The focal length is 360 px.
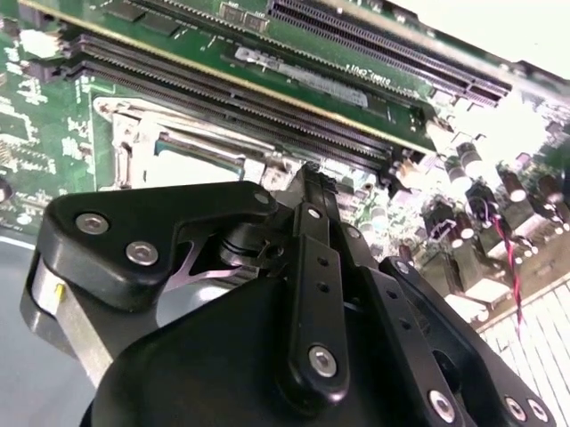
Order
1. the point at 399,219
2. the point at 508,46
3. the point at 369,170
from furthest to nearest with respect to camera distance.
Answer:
the point at 399,219 → the point at 369,170 → the point at 508,46

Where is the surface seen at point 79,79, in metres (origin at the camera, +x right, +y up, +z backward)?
(-0.086, 0.056, -0.148)

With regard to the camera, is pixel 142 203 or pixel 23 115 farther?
pixel 23 115

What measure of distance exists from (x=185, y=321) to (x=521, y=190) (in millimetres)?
149

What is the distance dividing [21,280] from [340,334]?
0.222m

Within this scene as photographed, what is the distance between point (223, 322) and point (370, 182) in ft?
0.391

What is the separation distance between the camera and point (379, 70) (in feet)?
0.434

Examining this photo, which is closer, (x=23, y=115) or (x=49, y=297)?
(x=49, y=297)

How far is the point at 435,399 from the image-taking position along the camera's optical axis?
0.211ft

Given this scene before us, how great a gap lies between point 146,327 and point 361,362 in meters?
0.045

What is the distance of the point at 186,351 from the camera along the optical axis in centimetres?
6.1

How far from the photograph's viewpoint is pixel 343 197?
169 millimetres

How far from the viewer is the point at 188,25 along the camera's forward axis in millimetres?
120

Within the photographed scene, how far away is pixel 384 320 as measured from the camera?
0.081 meters

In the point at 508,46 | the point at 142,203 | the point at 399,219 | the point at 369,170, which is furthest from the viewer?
the point at 399,219

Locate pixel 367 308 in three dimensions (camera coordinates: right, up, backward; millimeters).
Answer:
(21, -24, -89)

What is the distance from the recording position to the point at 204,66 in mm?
105

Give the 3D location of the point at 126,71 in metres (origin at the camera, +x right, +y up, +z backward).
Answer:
(-0.063, 0.056, -0.141)

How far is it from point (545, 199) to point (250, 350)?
0.154m

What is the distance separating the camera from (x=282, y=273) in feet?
0.304

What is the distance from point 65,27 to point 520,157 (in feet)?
0.608

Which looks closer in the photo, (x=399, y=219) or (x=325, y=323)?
(x=325, y=323)

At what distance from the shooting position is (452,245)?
0.177 meters
